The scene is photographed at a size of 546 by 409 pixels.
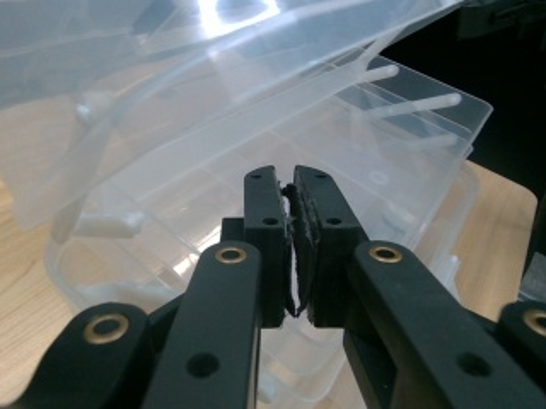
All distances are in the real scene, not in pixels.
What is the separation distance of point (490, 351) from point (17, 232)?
1.213 ft

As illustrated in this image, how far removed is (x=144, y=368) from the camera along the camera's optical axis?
5.9 cm

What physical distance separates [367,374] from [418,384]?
2.1 cm

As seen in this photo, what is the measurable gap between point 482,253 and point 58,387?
1.508ft

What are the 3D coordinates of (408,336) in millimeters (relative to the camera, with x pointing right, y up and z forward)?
(20, -20, 56)

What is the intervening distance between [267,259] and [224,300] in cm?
2.4

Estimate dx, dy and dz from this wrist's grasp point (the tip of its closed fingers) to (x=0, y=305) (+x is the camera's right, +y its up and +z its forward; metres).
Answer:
(-0.205, -0.081, 0.161)

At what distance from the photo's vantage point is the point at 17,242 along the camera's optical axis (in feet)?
1.019

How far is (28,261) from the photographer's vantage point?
0.299 meters

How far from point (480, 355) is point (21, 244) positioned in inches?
14.03

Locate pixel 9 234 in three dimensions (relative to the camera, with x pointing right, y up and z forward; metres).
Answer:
(-0.233, -0.026, 0.315)

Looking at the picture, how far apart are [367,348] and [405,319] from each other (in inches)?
0.87

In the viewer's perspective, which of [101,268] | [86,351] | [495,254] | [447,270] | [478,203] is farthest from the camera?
[478,203]

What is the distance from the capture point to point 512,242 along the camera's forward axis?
449mm

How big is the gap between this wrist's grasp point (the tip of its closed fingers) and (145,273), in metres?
0.211

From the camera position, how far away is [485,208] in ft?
1.603

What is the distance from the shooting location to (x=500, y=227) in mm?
467

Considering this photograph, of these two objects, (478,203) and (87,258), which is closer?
(87,258)

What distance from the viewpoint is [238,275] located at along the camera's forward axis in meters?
0.071

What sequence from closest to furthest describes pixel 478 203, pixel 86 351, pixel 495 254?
pixel 86 351 → pixel 495 254 → pixel 478 203

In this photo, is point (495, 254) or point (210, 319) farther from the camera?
point (495, 254)

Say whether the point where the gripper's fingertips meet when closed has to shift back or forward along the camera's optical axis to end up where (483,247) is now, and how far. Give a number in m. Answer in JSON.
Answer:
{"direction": "forward", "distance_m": 0.324}

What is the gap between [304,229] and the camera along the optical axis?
96 millimetres

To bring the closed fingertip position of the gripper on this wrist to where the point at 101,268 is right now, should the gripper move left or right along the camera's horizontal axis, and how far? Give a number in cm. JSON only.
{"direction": "left", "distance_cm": 14.5}

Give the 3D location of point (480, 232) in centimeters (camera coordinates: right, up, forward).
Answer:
(24.7, -3.4, 45.1)

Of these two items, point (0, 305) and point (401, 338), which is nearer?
point (401, 338)

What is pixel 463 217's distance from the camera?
0.299 metres
